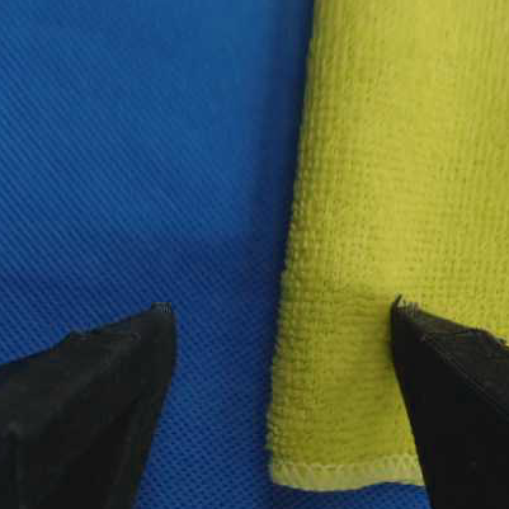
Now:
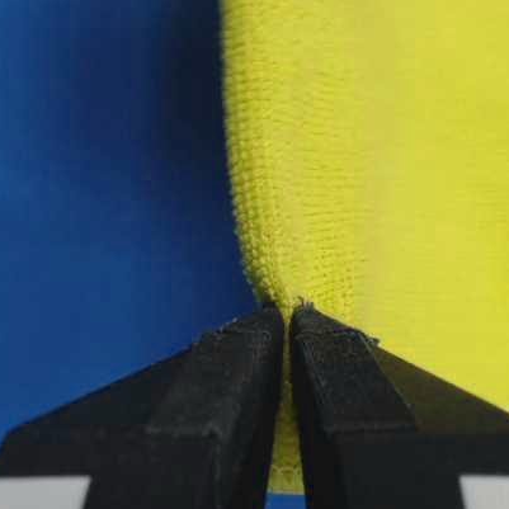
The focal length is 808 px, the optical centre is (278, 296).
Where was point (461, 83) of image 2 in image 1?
out of view
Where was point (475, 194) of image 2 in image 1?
out of view
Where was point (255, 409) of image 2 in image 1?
on the gripper
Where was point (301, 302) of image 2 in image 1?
moved
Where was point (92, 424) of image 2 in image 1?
on the gripper
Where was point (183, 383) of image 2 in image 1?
on the gripper
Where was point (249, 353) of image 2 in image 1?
on the gripper
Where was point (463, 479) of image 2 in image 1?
on the gripper
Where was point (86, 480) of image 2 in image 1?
on the gripper
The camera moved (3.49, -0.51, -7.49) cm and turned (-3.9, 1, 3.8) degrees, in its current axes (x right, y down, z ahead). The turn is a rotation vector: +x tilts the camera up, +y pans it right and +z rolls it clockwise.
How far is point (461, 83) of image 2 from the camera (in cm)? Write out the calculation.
Match in image 1: out of view, so can't triangulate
Estimated depth ≈ 21.8 cm
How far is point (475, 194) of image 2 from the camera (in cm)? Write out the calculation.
Match in image 1: out of view, so can't triangulate
Estimated depth ≈ 22.0 cm
